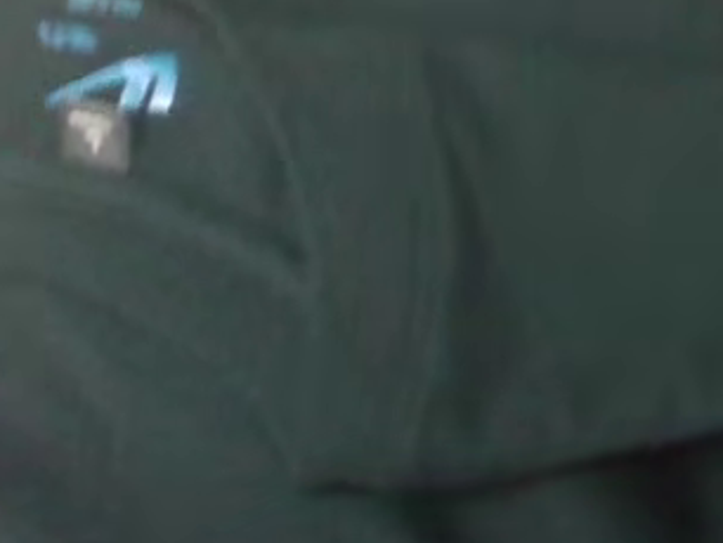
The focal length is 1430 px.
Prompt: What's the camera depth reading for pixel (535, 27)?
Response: 28.8 cm

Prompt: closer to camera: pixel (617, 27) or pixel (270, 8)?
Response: pixel (617, 27)

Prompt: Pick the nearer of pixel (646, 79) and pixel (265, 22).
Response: pixel (646, 79)

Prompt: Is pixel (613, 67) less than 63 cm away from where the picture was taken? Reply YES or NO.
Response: YES

